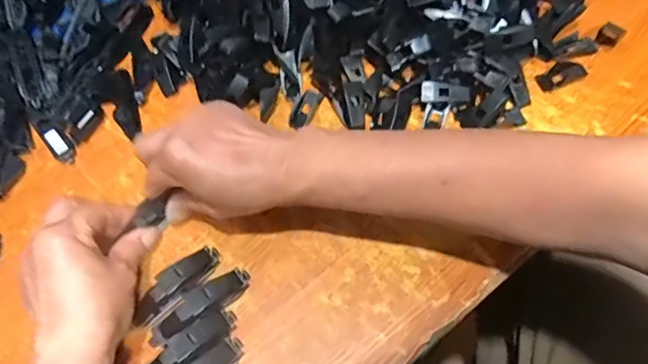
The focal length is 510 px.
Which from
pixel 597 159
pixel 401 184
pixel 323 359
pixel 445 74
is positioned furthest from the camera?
pixel 445 74

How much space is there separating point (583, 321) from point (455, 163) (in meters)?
0.288

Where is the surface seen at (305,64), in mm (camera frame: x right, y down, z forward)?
(-17, -107, 461)

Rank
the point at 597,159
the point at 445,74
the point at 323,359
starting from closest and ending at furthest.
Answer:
the point at 597,159, the point at 323,359, the point at 445,74

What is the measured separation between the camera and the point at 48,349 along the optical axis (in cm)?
29.3

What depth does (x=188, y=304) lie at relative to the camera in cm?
35.6

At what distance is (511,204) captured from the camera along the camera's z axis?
296 mm

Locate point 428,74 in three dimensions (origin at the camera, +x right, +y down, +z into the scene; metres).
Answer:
(0.087, -0.089, 0.426)

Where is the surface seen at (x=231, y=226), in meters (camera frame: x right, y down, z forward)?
(-0.073, 0.036, 0.400)

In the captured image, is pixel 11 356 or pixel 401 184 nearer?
pixel 401 184

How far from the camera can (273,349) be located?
1.173 feet

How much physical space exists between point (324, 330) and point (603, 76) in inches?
12.71

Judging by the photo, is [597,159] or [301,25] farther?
[301,25]

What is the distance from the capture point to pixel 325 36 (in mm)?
452

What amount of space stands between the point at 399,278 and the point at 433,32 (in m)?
0.208

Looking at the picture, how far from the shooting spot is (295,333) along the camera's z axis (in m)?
0.363

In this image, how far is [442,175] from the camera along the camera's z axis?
1.006 feet

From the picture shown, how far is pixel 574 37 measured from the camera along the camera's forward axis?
45.9 cm

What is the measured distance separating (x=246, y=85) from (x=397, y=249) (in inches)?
7.51

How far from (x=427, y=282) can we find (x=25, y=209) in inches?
13.26

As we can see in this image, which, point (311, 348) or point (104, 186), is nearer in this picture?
point (311, 348)

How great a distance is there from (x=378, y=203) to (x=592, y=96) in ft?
0.791

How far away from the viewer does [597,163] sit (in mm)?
276
